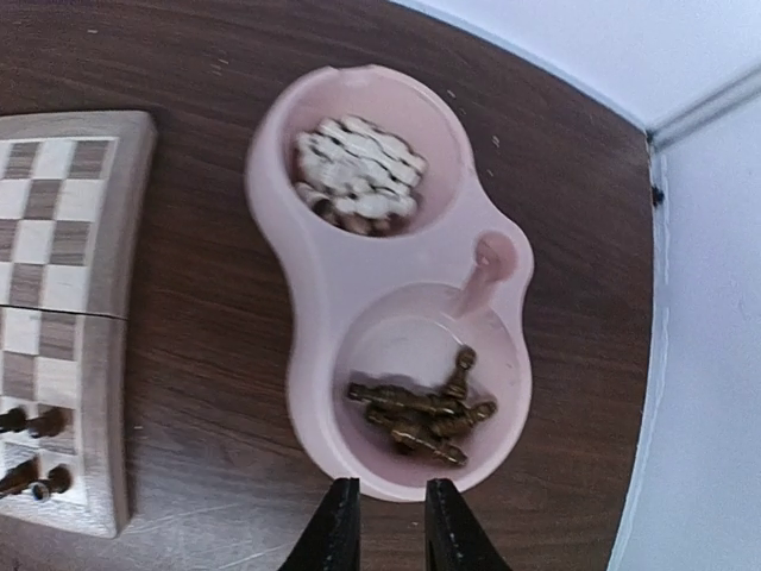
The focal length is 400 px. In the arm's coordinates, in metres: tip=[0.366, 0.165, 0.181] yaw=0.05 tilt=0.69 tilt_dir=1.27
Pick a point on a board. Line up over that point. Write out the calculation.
Board: pixel (73, 167)
Going straight down, the gripper lands at: (330, 433)
Error right in the picture ≈ -0.183 m
Error up in the picture ≈ 0.158 m
Picture right, in the arm's axes = (cos(yaw), sin(yaw)) = (cos(0.05), sin(0.05)) = (0.999, 0.050)
Picture up, in the arm's axes = (-sin(yaw), cos(yaw)) = (-0.050, 0.999)
Move = error right · picture right + error up · picture up = -0.183 · (0.999, 0.050) + 0.158 · (-0.050, 0.999) = (-0.191, 0.149) m
Target = tip + move = (0.366, 0.165) + (-0.191, 0.149) = (0.175, 0.314) m
Distance to move = √((-0.191)² + 0.149²) = 0.242 m
Lined up to begin with (within 0.02 m)? 0.242 ≥ 0.02, so no
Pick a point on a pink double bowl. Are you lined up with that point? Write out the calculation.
Pink double bowl: pixel (387, 308)
Going straight down, the gripper lands at: (330, 433)
Error right in the picture ≈ 0.035 m
Error up in the picture ≈ 0.071 m
Picture right, in the arm's axes = (cos(yaw), sin(yaw)) = (cos(0.05), sin(0.05)) = (0.999, 0.050)
Picture up, in the arm's axes = (-sin(yaw), cos(yaw)) = (-0.050, 0.999)
Move = error right · picture right + error up · picture up = 0.035 · (0.999, 0.050) + 0.071 · (-0.050, 0.999) = (0.031, 0.073) m
Target = tip + move = (0.366, 0.165) + (0.031, 0.073) = (0.397, 0.238) m
Distance to move = √(0.031² + 0.073²) = 0.079 m
Lined up (within 0.02 m)? 0.079 ≥ 0.02, so no
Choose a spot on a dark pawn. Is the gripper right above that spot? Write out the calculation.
Dark pawn: pixel (49, 425)
Going straight down, the gripper lands at: (330, 433)
Error right in the picture ≈ -0.175 m
Error up in the picture ≈ -0.009 m
Picture right, in the arm's axes = (cos(yaw), sin(yaw)) = (cos(0.05), sin(0.05)) = (0.999, 0.050)
Picture up, in the arm's axes = (-sin(yaw), cos(yaw)) = (-0.050, 0.999)
Move = error right · picture right + error up · picture up = -0.175 · (0.999, 0.050) + (-0.009) · (-0.050, 0.999) = (-0.174, -0.018) m
Target = tip + move = (0.366, 0.165) + (-0.174, -0.018) = (0.192, 0.147) m
Distance to move = √((-0.174)² + (-0.018)²) = 0.175 m
Lined up (within 0.02 m)? 0.175 ≥ 0.02, so no
